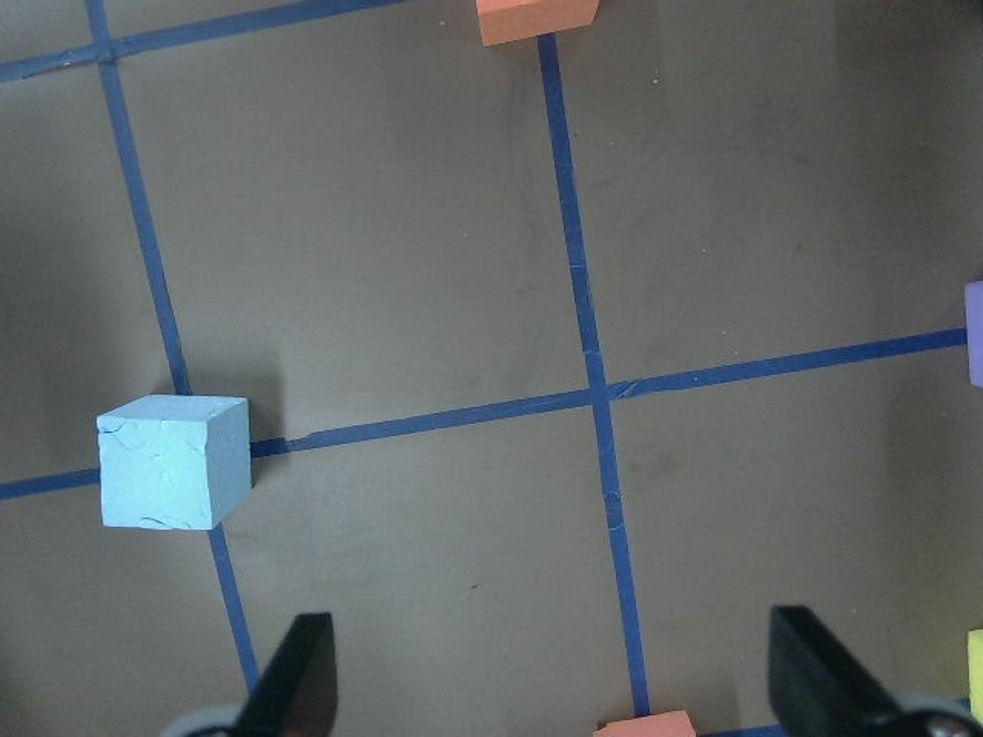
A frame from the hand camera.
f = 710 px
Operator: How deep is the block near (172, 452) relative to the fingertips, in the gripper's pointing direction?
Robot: 21.1cm
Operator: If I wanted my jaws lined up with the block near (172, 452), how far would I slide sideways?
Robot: 18.0cm to the left
